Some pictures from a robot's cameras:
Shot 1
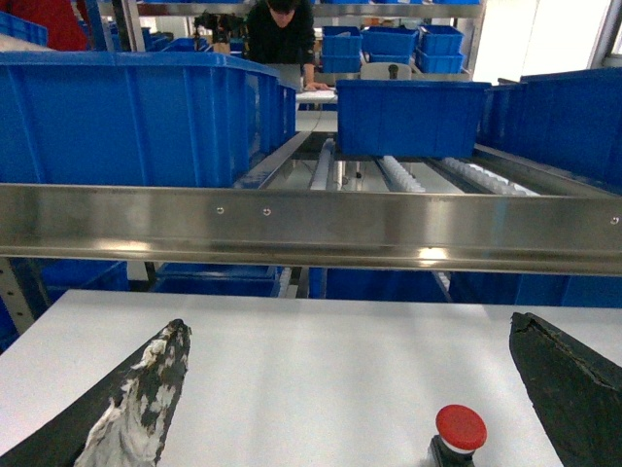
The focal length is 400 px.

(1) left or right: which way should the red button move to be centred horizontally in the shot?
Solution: left
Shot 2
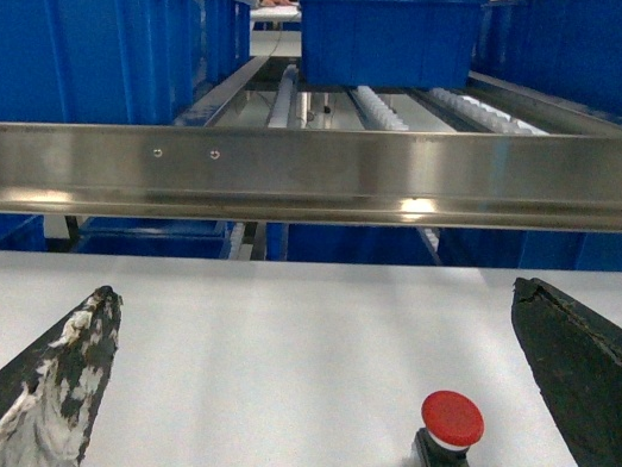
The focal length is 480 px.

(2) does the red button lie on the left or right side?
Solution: right
